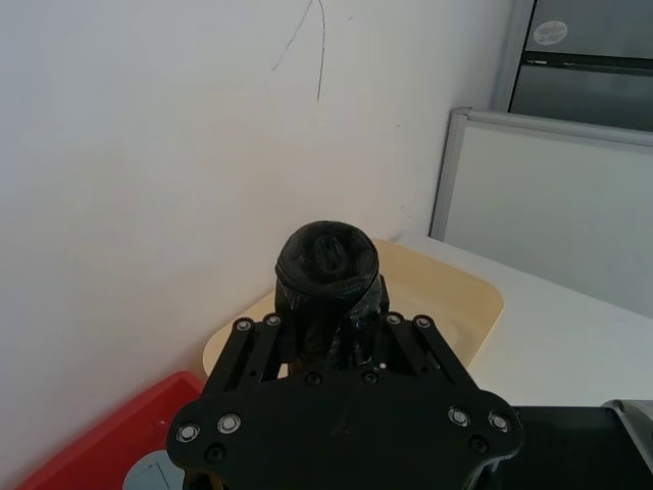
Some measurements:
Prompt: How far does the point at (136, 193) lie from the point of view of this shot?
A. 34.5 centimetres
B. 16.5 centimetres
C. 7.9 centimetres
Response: A. 34.5 centimetres

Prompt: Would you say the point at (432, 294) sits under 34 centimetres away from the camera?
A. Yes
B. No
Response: B. No

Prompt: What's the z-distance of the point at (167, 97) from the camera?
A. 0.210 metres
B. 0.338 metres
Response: B. 0.338 metres

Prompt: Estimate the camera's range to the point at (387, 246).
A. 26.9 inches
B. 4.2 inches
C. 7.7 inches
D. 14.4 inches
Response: A. 26.9 inches

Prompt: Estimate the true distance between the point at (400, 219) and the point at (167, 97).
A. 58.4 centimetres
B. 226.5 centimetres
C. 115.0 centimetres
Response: A. 58.4 centimetres

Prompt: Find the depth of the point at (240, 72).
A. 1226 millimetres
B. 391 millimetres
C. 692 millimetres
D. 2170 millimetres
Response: B. 391 millimetres

